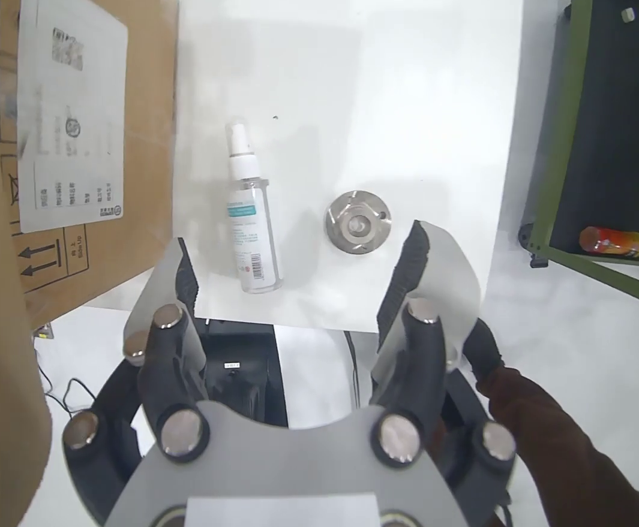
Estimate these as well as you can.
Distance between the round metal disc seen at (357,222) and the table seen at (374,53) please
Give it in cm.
13.6 centimetres

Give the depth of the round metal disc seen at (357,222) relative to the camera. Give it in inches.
9.5 inches

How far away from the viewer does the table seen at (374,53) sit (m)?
0.217 metres

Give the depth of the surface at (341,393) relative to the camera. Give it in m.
0.753 metres

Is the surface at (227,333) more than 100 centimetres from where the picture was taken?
No

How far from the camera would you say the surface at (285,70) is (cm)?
22.4 centimetres

